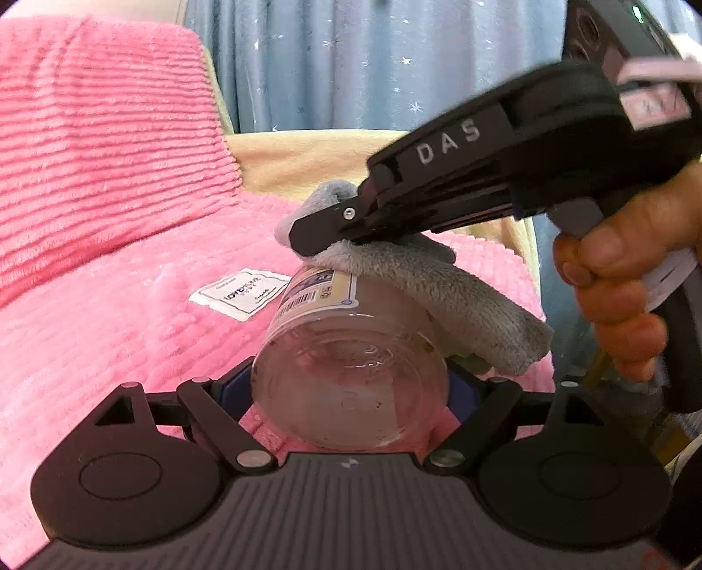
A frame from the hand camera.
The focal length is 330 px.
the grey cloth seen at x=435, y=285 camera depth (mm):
124
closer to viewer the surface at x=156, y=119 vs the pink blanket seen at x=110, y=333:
pink blanket seen at x=110, y=333
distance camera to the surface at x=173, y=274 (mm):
286
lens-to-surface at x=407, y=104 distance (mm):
579
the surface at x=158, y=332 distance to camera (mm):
202
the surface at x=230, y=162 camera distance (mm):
567
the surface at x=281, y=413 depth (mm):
114
